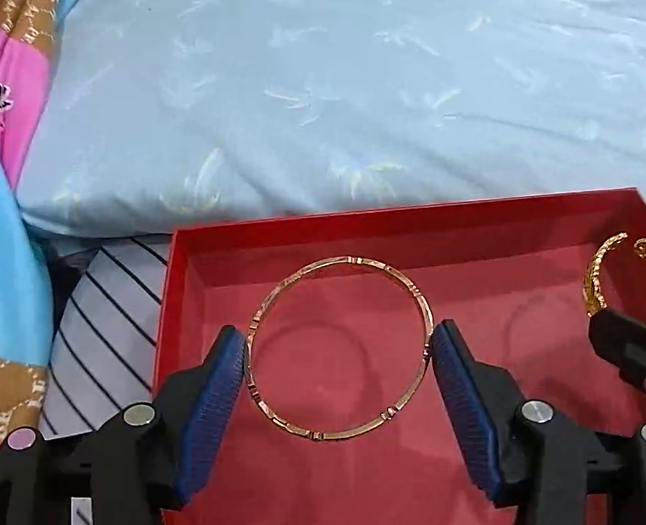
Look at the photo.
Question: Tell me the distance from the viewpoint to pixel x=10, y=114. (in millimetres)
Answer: 228 mm

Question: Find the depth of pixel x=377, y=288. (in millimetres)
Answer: 213 mm

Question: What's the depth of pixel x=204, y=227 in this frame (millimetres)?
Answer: 180 mm

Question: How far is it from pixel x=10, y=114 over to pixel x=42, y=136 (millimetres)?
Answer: 35 mm

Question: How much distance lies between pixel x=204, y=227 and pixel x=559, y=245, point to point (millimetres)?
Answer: 188 mm

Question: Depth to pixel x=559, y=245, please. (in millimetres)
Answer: 214 mm

